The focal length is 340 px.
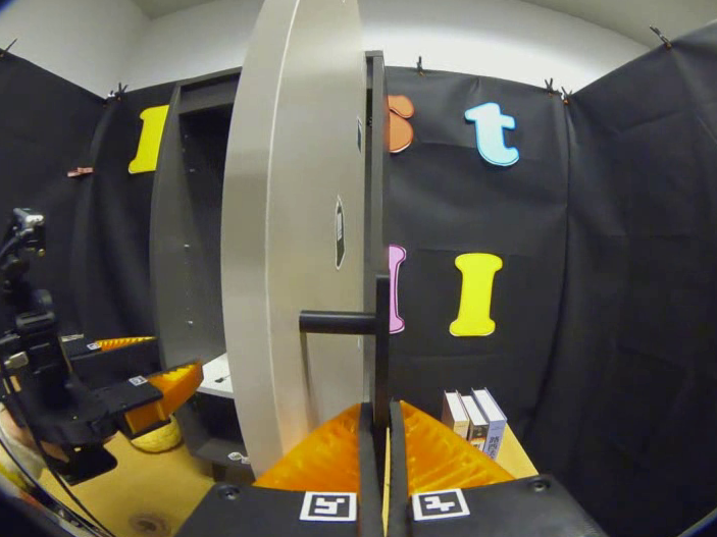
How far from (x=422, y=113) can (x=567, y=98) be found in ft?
1.663

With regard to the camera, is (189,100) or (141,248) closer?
(189,100)

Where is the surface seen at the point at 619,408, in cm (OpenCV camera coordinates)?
(66.1, 42.1, 56.7)

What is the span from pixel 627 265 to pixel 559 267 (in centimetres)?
21.3

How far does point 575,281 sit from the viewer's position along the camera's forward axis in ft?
2.602

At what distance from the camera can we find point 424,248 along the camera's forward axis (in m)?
0.846

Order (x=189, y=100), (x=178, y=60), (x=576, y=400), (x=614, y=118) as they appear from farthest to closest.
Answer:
(x=178, y=60) → (x=576, y=400) → (x=614, y=118) → (x=189, y=100)

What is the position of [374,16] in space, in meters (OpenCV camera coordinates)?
(0.045, -1.055, 0.868)

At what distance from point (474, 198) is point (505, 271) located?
242 mm

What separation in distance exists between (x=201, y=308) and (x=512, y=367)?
83.0 cm

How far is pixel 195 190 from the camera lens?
54.6cm

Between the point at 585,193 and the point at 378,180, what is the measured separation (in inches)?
28.96

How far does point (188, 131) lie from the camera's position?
49.6cm

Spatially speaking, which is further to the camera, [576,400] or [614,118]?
[576,400]

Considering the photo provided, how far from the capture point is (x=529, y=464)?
0.519m

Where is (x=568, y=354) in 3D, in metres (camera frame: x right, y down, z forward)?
(0.615, 0.296, 0.794)

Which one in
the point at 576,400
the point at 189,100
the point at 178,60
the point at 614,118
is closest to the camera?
the point at 189,100

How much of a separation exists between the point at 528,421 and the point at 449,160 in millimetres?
954

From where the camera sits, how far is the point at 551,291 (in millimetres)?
813

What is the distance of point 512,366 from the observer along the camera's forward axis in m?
0.843

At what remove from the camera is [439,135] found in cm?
82.0

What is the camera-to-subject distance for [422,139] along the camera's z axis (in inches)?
32.52

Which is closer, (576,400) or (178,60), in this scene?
(576,400)
